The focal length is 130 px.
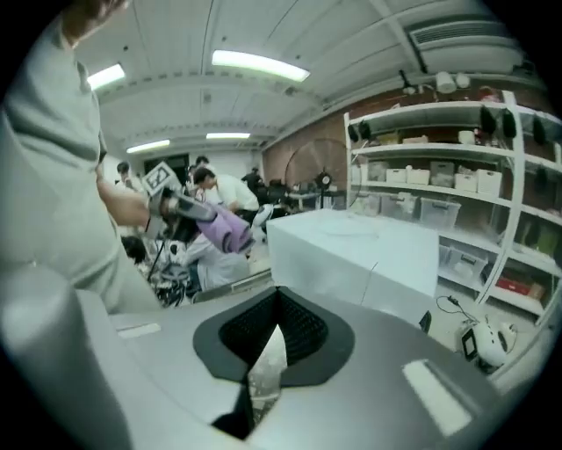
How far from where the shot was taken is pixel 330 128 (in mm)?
2398

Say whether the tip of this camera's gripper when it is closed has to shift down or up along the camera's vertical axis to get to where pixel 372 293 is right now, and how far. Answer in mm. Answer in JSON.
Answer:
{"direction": "down", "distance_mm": 56}

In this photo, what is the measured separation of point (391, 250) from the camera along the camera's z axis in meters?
0.200

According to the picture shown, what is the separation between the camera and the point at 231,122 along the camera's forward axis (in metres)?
3.203

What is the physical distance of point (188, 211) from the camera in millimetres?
229

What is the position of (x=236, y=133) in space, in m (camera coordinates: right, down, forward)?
(-1.295, -2.697, 3.442)

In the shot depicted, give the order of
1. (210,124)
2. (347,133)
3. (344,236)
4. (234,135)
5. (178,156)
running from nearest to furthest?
(344,236) → (347,133) → (210,124) → (234,135) → (178,156)

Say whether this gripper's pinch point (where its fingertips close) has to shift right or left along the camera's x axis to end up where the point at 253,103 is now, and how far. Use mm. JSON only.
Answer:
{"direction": "left", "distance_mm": 595}

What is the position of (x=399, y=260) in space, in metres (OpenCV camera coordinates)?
(0.200, 0.063, 0.170)

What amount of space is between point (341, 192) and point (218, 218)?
8.195ft

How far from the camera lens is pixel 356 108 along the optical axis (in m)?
1.762

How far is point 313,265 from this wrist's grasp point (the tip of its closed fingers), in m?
0.197

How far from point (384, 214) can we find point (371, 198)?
26.9cm

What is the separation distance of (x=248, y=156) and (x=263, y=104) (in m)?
2.403

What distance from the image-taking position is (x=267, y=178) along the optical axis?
216.71 inches

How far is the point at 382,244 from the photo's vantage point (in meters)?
0.227

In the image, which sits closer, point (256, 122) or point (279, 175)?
point (256, 122)

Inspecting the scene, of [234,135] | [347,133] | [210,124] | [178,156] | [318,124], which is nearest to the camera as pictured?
[347,133]

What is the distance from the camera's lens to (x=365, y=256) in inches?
7.89

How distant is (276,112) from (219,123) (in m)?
1.669

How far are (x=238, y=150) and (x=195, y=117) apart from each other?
2188mm

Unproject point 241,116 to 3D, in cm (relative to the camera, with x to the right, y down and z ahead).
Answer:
(-104.3, -287.2, 293.8)

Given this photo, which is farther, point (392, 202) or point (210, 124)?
point (210, 124)

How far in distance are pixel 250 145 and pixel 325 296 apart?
5.469 meters

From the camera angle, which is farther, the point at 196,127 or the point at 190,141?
the point at 190,141

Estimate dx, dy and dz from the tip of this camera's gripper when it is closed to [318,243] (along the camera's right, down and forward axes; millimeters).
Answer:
(88, -10, 161)

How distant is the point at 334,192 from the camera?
7.844ft
